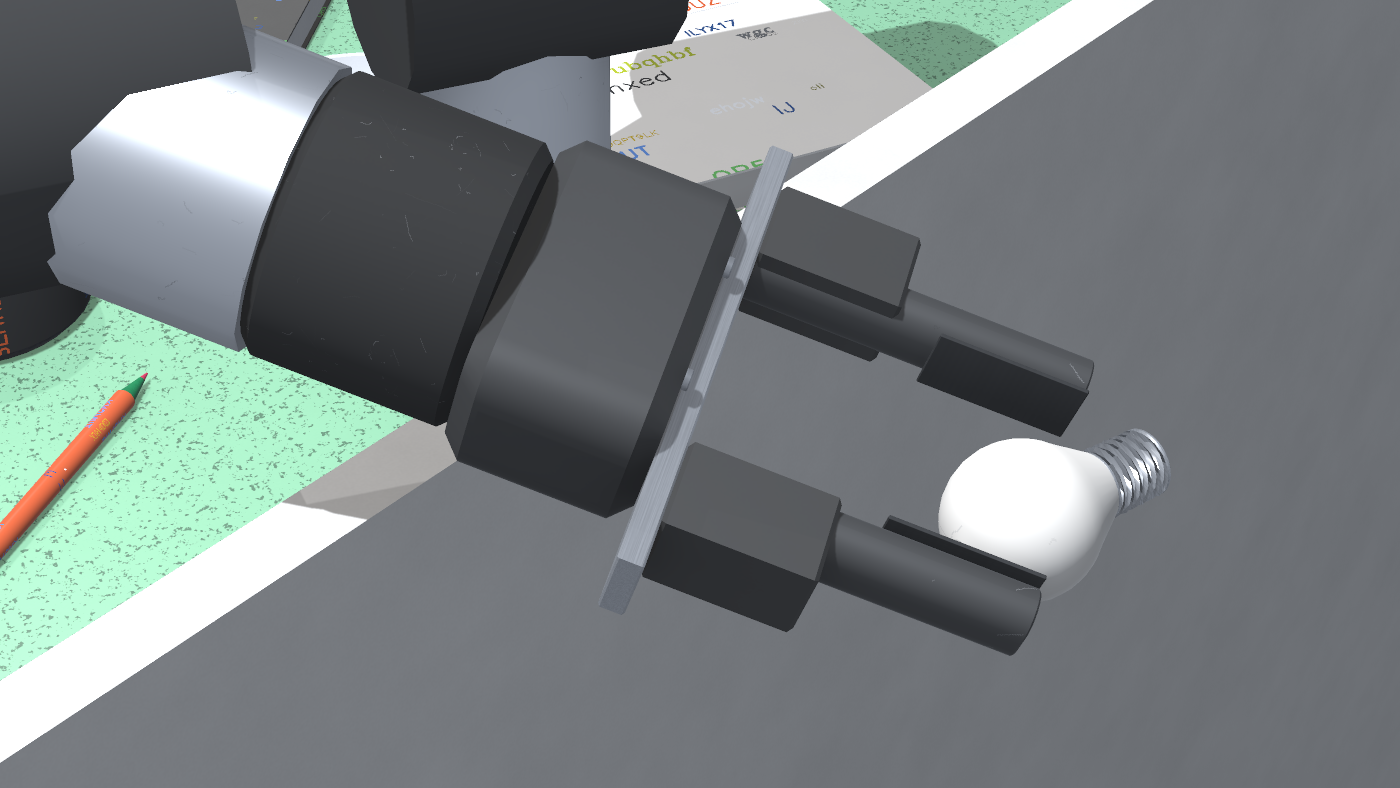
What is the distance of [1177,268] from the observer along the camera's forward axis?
0.882 meters

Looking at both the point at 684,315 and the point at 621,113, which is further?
the point at 621,113

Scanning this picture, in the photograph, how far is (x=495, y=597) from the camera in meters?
0.612

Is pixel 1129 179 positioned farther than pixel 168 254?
Yes

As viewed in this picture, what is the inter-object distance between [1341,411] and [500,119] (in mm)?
474

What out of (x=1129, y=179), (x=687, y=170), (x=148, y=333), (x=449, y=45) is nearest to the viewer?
(x=449, y=45)

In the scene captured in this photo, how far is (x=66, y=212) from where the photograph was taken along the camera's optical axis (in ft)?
1.659

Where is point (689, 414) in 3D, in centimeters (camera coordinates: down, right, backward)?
(0.4, -0.2, -51.6)

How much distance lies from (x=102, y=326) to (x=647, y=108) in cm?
24.4

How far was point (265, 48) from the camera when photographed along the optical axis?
1.702ft

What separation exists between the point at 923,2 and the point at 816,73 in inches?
4.82

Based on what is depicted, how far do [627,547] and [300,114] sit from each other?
114mm

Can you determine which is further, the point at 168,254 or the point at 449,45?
the point at 449,45

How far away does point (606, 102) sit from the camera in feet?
2.724

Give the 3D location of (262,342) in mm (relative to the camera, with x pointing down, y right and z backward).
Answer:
(-11, -94, -518)

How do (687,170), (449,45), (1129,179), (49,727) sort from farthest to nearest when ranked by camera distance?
(687,170), (1129,179), (449,45), (49,727)

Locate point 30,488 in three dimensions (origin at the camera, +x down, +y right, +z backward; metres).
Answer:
(0.032, -0.225, -0.812)

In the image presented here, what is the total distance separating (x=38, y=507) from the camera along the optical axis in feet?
2.642

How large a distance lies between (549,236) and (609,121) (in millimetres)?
328

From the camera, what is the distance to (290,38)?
106.5 centimetres

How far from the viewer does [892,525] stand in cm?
51.6

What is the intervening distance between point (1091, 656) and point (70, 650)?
21.12 inches

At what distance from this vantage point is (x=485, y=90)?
801 mm
